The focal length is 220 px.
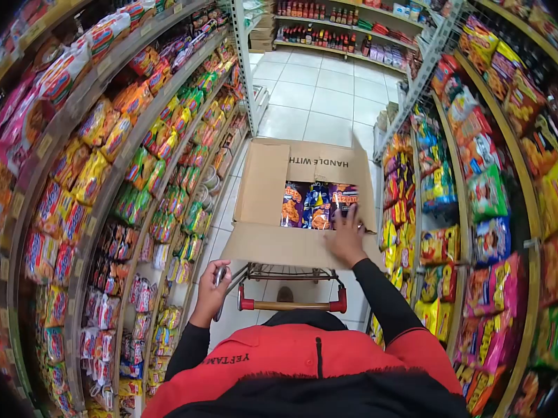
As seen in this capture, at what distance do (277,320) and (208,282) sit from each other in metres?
0.202

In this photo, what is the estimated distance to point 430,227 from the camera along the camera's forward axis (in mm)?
879

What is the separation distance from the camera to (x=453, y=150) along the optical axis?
0.656 m

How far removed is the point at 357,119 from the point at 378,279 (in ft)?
6.005

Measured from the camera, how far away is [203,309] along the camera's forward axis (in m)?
0.361

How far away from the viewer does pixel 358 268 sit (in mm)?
443

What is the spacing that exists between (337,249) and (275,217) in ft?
0.750

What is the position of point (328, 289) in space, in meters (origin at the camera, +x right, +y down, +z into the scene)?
(0.306, 0.506, 1.248)

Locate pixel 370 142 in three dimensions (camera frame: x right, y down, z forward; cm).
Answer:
(82.4, -60.6, 174.9)

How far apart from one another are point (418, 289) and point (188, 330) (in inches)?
35.18

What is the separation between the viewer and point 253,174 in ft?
2.377

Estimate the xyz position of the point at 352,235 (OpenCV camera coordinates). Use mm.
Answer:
(182, 65, 506)

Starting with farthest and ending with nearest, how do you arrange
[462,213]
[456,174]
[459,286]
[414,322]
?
[456,174] > [462,213] > [459,286] > [414,322]

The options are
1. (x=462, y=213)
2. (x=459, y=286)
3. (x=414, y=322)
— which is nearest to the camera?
(x=414, y=322)

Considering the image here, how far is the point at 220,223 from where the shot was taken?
143.1 cm

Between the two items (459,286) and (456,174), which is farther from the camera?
(456,174)

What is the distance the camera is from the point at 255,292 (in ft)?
4.196

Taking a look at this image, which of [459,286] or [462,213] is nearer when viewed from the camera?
[459,286]

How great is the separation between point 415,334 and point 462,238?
490 millimetres

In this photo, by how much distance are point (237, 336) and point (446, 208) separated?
1.063 meters

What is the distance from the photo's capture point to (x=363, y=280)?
1.398ft

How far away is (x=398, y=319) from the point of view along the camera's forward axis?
334mm
